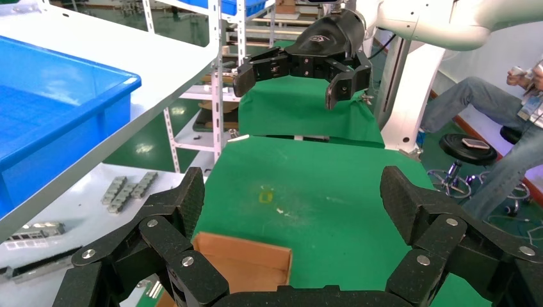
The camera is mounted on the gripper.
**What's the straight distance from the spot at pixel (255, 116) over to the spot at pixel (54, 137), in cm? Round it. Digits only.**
111

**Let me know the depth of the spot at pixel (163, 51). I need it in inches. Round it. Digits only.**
25

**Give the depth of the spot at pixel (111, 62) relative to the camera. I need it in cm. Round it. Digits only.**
55

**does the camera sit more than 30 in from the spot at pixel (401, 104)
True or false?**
True

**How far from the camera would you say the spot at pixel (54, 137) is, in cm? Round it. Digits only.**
26

